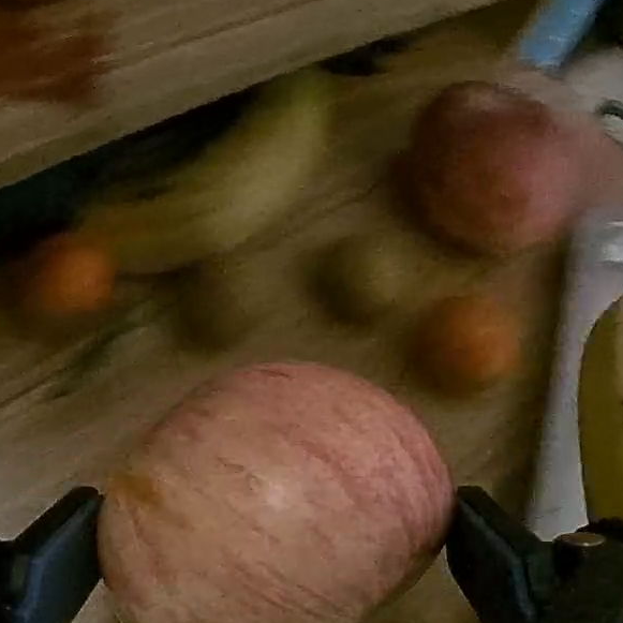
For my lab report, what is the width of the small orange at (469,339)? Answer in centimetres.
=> Probably around 3.5 centimetres.
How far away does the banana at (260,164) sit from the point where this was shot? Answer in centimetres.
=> It's about 25.5 centimetres away.
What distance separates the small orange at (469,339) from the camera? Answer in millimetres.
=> Depth: 251 millimetres.
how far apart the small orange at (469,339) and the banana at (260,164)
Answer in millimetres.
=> Around 87 millimetres, point to point.
